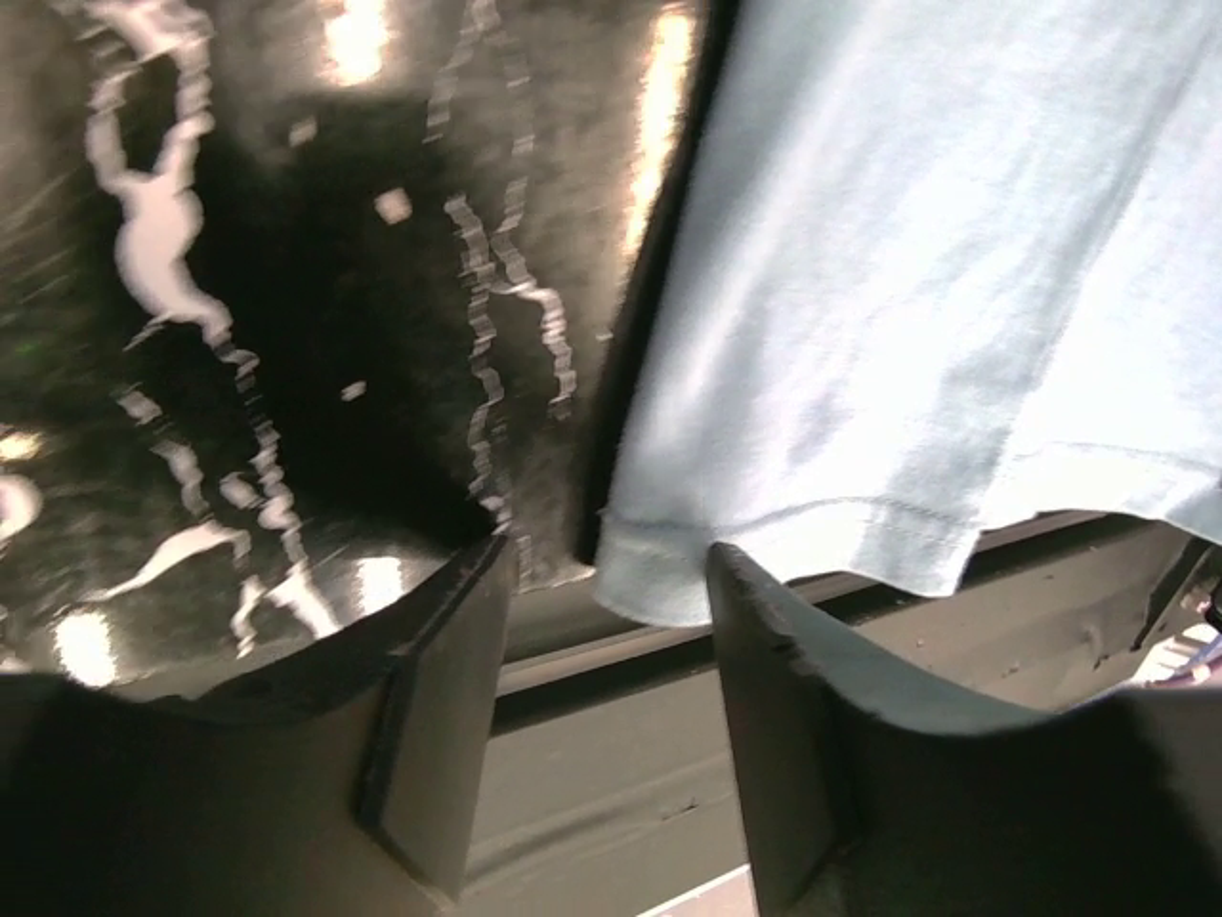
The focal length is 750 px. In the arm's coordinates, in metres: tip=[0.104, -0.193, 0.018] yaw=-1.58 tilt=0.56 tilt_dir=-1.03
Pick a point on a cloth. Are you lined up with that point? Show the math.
Cloth: pixel (940, 323)
Spot straight below the gripper: (576, 526)
Offset right in the picture ≈ 0.088 m
Offset up in the picture ≈ 0.033 m
Picture right, in the arm's axes = (cos(yaw), sin(yaw)) = (cos(-1.58), sin(-1.58)) = (-0.009, -1.000)
Picture up, in the arm's axes = (-sin(yaw), cos(yaw)) = (1.000, -0.009)
Move = offset right × picture right + offset up × picture up = 0.088 × (-0.009, -1.000) + 0.033 × (1.000, -0.009) = (0.032, -0.088) m
New position = tip + move = (0.104, -0.193) + (0.032, -0.088) = (0.136, -0.281) m
Length of the move = √(0.032² + (-0.088)²) = 0.094 m
Lined up (within 0.02 m)? 0.094 ≥ 0.02, so no
